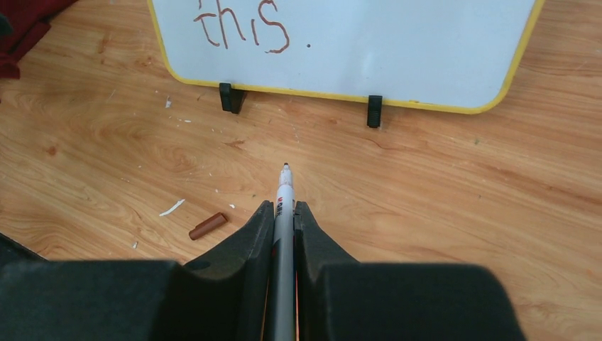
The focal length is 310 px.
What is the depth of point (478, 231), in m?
0.267
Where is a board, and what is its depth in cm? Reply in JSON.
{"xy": [427, 52], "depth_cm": 25.8}
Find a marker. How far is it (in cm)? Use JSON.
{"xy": [281, 323], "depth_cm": 8.5}
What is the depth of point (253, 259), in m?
0.080
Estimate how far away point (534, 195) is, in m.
0.267
